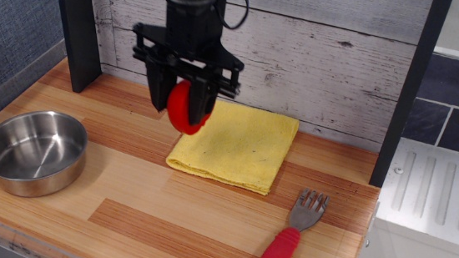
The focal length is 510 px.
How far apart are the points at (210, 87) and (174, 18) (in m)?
0.060
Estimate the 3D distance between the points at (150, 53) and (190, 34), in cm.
5.1
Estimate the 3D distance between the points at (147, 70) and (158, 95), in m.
0.024
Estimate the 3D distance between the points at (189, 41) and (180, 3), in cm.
3.3
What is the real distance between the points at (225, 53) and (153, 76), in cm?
6.5
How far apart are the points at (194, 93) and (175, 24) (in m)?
0.056
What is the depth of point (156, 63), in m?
0.418
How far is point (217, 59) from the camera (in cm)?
39.5
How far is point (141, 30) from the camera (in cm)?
41.9
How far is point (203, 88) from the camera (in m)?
0.405
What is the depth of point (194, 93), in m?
0.414
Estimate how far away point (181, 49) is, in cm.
39.8
